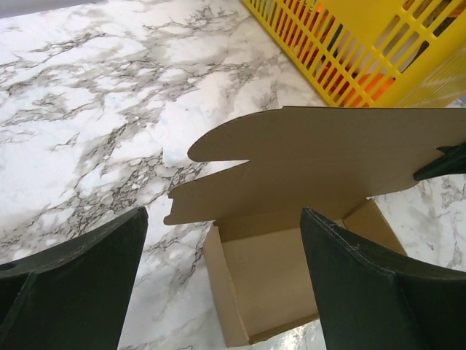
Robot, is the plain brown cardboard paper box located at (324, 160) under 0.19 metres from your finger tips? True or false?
true

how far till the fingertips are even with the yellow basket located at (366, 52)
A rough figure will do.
0.27 metres ahead.

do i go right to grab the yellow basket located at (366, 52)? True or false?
true

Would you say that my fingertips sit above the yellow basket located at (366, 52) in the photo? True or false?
False.

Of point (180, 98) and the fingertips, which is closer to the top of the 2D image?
Point (180, 98) is nearer the top of the 2D image than the fingertips.

